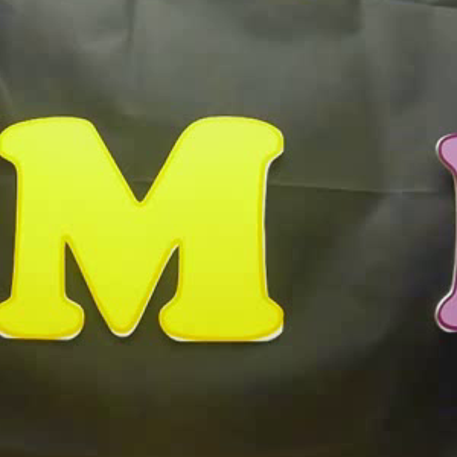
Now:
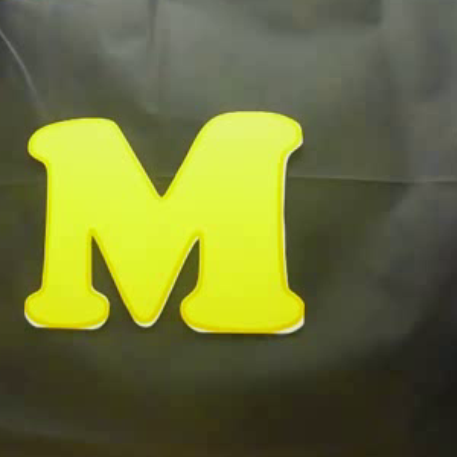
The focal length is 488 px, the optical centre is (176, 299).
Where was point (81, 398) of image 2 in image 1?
[53, 410]
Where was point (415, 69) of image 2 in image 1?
[391, 81]
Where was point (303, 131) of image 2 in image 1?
[284, 139]
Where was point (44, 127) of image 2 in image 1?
[14, 125]
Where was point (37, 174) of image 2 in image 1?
[5, 175]
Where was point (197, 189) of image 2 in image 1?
[176, 195]
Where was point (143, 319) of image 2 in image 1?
[120, 328]
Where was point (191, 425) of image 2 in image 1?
[168, 434]
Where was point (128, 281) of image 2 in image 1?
[104, 289]
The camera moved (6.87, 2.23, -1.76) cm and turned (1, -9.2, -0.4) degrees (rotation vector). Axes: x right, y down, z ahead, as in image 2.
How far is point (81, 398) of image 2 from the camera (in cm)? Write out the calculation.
Match in image 1: (53, 410)
Lens distortion: too large to triangulate
Depth by eye ≈ 65.4 cm
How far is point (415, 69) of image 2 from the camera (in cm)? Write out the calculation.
Match in image 1: (391, 81)
Lens distortion: too large to triangulate
Depth by eye ≈ 55.6 cm
